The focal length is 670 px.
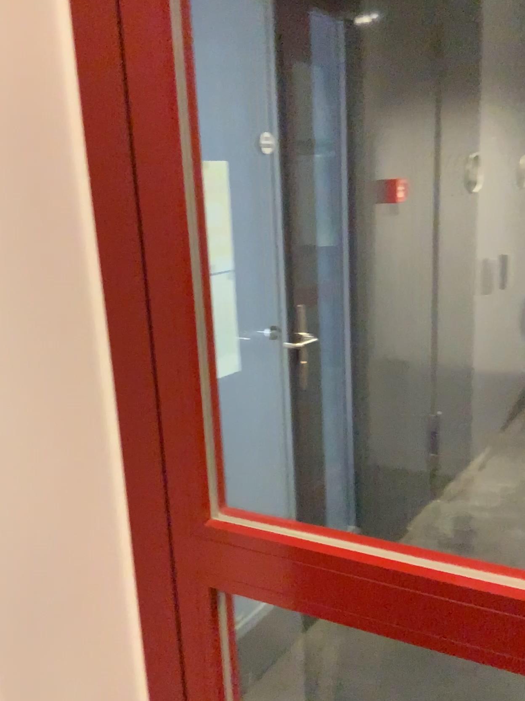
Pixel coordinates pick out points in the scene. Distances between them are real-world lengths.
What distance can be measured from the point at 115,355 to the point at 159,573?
317 mm

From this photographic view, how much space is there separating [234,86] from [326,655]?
143cm

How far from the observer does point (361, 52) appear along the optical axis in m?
2.44

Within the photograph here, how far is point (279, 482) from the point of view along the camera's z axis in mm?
1665

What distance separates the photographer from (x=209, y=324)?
87 centimetres

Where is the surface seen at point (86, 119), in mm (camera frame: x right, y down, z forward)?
(-210, -277, 811)

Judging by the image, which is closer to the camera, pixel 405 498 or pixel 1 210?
pixel 1 210

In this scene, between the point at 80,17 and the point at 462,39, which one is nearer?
the point at 80,17

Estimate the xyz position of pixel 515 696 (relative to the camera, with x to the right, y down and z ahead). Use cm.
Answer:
(76, 104, 198)

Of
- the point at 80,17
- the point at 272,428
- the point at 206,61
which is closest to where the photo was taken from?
the point at 80,17

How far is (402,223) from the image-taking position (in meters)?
2.61

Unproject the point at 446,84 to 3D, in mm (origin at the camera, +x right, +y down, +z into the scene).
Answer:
(832, -1202, 3027)

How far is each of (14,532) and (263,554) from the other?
0.98 feet

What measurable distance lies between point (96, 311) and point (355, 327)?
190 cm

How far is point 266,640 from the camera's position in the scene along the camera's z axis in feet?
6.05

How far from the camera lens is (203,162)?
1.20 meters

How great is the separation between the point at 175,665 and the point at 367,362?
1913 mm

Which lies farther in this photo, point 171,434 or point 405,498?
point 405,498

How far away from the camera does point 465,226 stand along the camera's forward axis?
3.08m

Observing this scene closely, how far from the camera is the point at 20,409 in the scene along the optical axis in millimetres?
774

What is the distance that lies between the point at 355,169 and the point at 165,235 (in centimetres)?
187

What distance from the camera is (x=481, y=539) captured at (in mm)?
2880

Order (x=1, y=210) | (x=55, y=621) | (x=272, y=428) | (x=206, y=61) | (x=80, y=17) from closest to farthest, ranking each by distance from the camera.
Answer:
(x=1, y=210) < (x=80, y=17) < (x=55, y=621) < (x=206, y=61) < (x=272, y=428)
